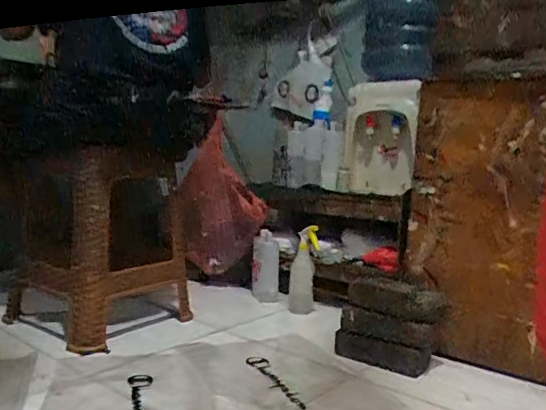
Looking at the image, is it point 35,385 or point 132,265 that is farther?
point 132,265

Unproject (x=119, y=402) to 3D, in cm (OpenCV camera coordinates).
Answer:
(-27.7, 35.6, 95.1)

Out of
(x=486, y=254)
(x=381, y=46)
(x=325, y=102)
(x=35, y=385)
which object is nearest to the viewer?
(x=35, y=385)

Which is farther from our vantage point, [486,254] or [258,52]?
[258,52]

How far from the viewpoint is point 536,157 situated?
1026 mm

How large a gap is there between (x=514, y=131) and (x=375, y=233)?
50.0cm

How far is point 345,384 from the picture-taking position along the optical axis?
1.038 meters

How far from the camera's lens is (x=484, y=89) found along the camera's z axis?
105.0cm

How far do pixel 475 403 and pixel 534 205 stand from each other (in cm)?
39.9

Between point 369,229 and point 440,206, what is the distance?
33.3 cm

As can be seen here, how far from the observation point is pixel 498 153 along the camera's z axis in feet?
3.462

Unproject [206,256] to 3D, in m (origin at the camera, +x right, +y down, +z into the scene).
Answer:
(-0.195, 0.149, 1.532)

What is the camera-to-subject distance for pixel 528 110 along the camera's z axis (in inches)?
40.10

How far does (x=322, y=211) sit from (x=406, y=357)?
0.470 meters

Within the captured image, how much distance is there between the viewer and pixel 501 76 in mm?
1056

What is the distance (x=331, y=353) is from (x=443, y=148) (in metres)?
0.513

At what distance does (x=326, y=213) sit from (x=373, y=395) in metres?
0.554

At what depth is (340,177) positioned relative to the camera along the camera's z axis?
1.449m

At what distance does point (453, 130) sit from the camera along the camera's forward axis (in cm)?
109.7

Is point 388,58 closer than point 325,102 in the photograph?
Yes

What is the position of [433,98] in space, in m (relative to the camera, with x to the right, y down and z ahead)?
(0.329, -0.217, 1.078)

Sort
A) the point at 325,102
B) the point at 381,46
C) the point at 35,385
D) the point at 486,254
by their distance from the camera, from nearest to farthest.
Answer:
the point at 35,385 → the point at 486,254 → the point at 381,46 → the point at 325,102

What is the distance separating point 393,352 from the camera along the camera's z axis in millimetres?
1127
